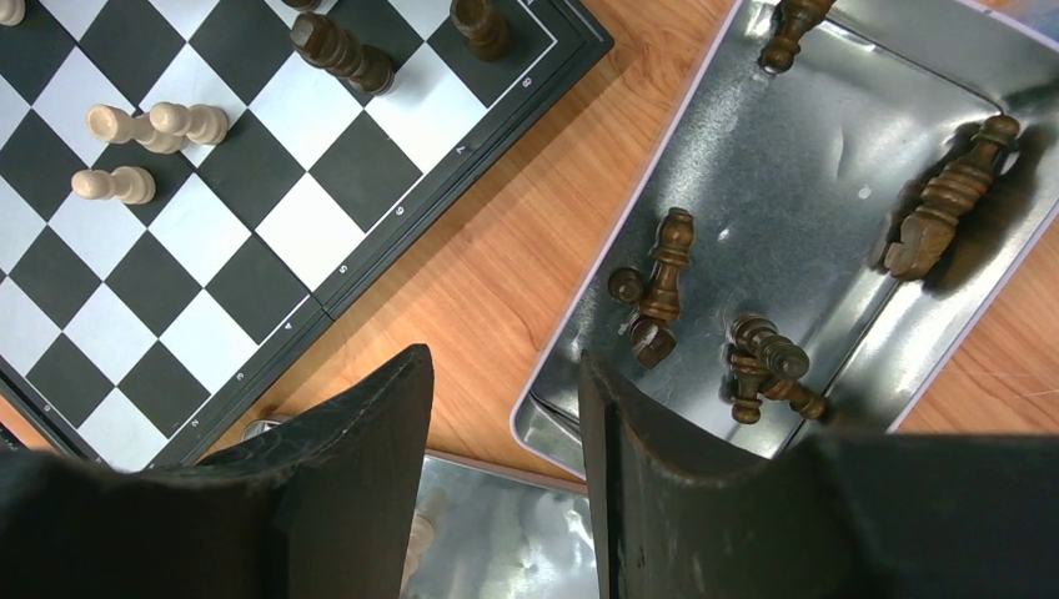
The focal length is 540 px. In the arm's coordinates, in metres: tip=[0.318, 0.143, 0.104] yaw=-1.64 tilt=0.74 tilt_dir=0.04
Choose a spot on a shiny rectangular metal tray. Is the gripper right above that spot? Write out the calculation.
Shiny rectangular metal tray: pixel (799, 162)
Where the gripper would land: (534, 307)
Gap right in the picture ≈ 0.107 m
Gap up in the picture ≈ 0.061 m
Picture right, in the arm's axes = (cos(yaw), sin(yaw)) = (cos(-1.64), sin(-1.64)) = (-0.069, -0.998)
Picture up, in the arm's axes = (-sin(yaw), cos(yaw)) = (0.998, -0.069)
Move = gap right × picture right + gap up × picture up = 0.107 × (-0.069, -0.998) + 0.061 × (0.998, -0.069) = (0.053, -0.111) m
New position = tip + move = (0.318, 0.143) + (0.053, -0.111) = (0.371, 0.032) m
Distance to move = √(0.053² + (-0.111)²) = 0.123 m
Lined up (within 0.02 m)? 0.123 ≥ 0.02, so no
